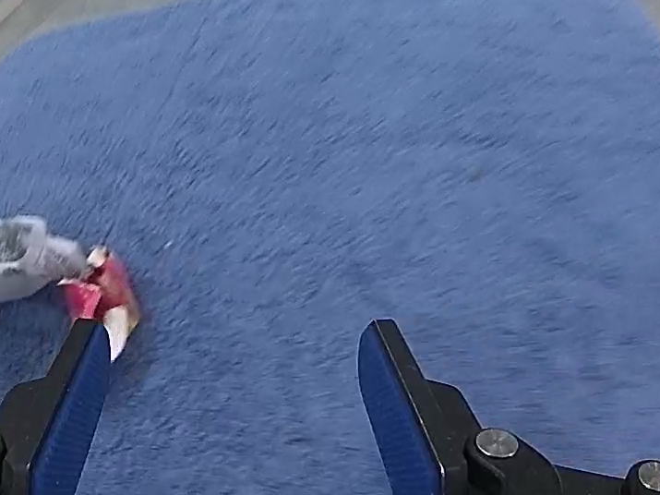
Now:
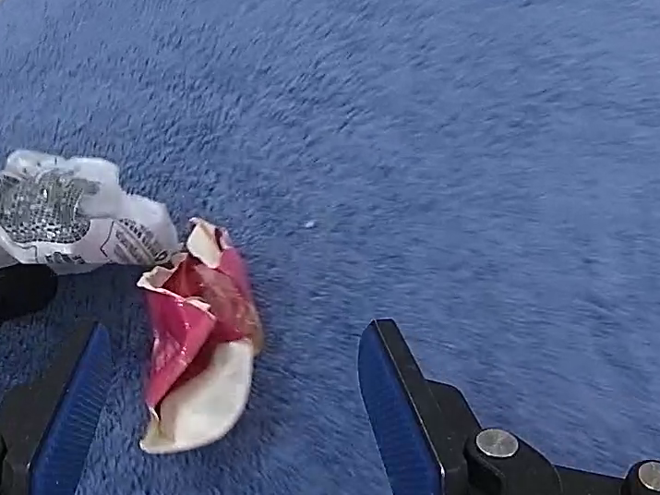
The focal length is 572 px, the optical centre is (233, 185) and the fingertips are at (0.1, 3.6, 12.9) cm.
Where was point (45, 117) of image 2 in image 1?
out of view
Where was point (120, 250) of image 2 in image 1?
[47, 267]
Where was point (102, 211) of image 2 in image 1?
[35, 243]
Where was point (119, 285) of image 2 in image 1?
[55, 299]
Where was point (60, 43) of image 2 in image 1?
[2, 149]
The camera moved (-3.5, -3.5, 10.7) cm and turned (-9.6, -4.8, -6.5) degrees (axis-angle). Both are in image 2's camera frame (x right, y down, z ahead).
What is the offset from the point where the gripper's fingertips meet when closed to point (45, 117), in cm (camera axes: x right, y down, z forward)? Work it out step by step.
In image 1: out of view, so can't triangulate
Depth: about 27.5 cm
Right of the camera: about -9.4 cm
Down from the camera: about -3.4 cm
From the fingertips = (right, down, depth) - fingertips = (-9.4, -3.4, 27.5) - (0.1, 3.6, 12.9) = (-9.5, -7.0, 14.6) cm
If I closed now, would that point be between the fingertips? no
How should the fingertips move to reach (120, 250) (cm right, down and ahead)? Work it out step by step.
In image 1: (47, 267)
Lens distortion: small
Without the rotation = (47, 267) rotated by (9.6, 4.8, 6.5) degrees = (97, 152)
Parallax in y = 152 - 250 = -98 px
Pixels from centre = 152 - 185 = -33 px
Depth = (focal length * move down - pixels from centre * move ahead) / parallax = (572 * (-3.5) - (-33) * 10.7) / (-98) = (-2002 - (-353.1)) / (-98) = -1648.9 / (-98) = 16.8 cm
Right of the camera = (x - centre x) * depth / focal length = (120 - 233) * 16.8 / 572 = -3.3 cm
Down from the camera = (y - centre y) * depth / focal length = (250 - 185) * 16.8 / 572 = 1.9 cm
From the fingertips = (right, down, depth) - fingertips = (-3.3, 1.9, 16.8) - (0.1, 3.6, 12.9) = (-3.4, -1.7, 3.9) cm
If I closed now, would that point be between the fingertips? no
